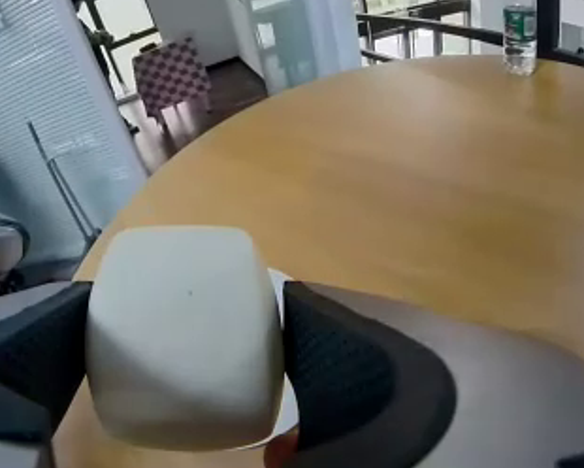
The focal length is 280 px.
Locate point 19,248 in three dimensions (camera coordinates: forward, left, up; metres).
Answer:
(0.109, 0.138, -0.018)

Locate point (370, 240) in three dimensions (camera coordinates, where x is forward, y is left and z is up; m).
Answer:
(0.295, -0.075, -0.008)

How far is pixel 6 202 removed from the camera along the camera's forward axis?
0.976 metres

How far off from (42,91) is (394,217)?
1.250 metres

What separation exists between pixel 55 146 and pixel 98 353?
1.314 m

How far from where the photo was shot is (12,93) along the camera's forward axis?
0.673 m

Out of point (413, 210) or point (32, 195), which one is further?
point (32, 195)

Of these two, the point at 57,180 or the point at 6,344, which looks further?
the point at 57,180

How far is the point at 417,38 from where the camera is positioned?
164.79 inches

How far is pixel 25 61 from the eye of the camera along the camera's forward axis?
619mm

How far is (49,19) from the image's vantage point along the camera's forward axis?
0.562 meters

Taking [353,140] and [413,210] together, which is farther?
[353,140]

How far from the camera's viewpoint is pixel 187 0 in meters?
2.736

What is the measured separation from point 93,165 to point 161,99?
5.038ft

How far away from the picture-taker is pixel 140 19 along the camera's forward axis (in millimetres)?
2738

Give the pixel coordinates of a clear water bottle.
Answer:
(513, 10)

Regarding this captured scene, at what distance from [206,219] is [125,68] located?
163.55 inches

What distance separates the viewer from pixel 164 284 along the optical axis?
7.6cm
